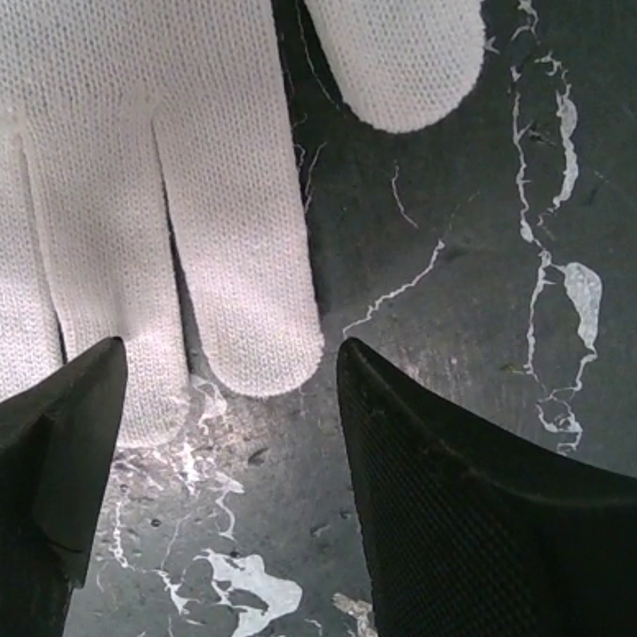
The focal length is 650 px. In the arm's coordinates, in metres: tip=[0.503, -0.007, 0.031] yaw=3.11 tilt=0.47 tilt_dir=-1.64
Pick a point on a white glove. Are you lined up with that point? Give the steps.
White glove: at (5, 58)
Spot straight below the gripper: (231, 333)
Gap right in the image ≈ -0.045 m
Gap up in the image ≈ 0.065 m
Image right, in the arm's axes = (cos(yaw), sin(yaw)) = (cos(3.11), sin(3.11)) = (-1.000, 0.032)
Image up, in the arm's axes = (-sin(yaw), cos(yaw)) = (-0.032, -1.000)
Move = gap right × image right + gap up × image up = -0.045 × (-1.000, 0.032) + 0.065 × (-0.032, -1.000) = (0.043, -0.066) m
New position = tip + move = (0.503, -0.007) + (0.043, -0.066) = (0.546, -0.073) m
Distance to move = √(0.043² + (-0.066)²) = 0.079 m
Lined up (within 0.02 m)? 0.079 ≥ 0.02, so no
